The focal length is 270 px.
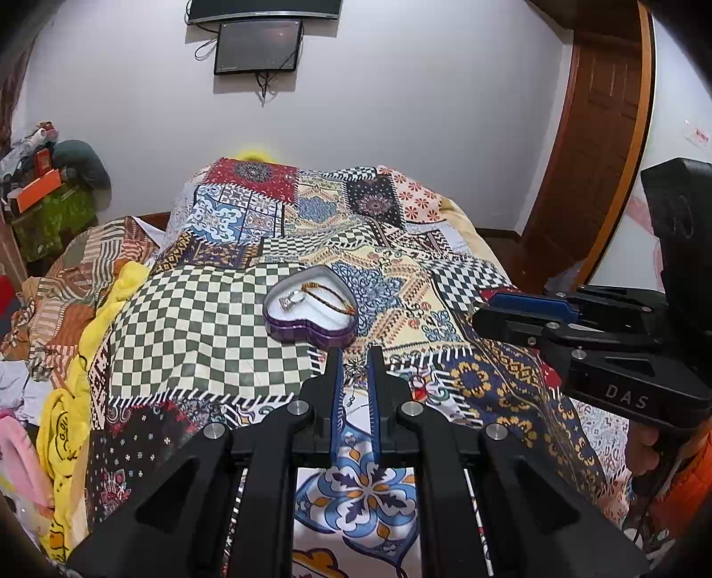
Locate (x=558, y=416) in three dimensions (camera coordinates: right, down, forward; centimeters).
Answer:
(22.3, 14.3, 21.5)

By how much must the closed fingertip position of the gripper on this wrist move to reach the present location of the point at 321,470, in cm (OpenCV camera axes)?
(-2.4, 9.4, 2.8)

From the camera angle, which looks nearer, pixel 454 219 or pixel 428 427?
pixel 428 427

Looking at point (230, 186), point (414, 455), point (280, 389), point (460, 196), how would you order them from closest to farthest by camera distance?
1. point (414, 455)
2. point (280, 389)
3. point (230, 186)
4. point (460, 196)

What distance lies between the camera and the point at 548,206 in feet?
5.51

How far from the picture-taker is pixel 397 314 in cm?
29.9

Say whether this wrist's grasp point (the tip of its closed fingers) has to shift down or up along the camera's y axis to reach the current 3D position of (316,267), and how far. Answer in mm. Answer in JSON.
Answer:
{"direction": "up", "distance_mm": 57}

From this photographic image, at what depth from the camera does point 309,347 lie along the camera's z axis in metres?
0.28

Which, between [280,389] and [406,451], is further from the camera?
[280,389]

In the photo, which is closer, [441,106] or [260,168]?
[260,168]

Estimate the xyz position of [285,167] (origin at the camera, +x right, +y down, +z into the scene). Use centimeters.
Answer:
(-21.2, -35.3, 73.7)

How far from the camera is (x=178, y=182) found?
1198mm

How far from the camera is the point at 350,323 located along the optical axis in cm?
27.2

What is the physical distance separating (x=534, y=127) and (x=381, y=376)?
2.30 metres

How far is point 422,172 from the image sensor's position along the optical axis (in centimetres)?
158.7

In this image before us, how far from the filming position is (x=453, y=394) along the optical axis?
220 millimetres

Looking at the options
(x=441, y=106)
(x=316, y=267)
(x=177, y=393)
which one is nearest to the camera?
(x=177, y=393)

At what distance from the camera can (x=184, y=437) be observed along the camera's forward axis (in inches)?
6.45

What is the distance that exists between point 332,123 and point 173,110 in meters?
0.87

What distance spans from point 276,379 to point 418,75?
5.309ft

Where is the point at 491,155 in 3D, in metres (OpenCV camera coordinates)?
(0.954, -0.925, 1.599)

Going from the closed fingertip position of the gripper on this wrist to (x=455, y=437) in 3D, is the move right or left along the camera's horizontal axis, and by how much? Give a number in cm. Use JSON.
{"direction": "right", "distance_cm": 3.0}

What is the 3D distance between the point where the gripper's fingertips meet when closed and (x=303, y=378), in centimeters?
14.3

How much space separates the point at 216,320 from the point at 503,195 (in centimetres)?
219.0

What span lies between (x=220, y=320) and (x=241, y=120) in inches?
50.83

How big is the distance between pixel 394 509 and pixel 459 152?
6.090 feet

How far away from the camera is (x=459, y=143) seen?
149.7cm
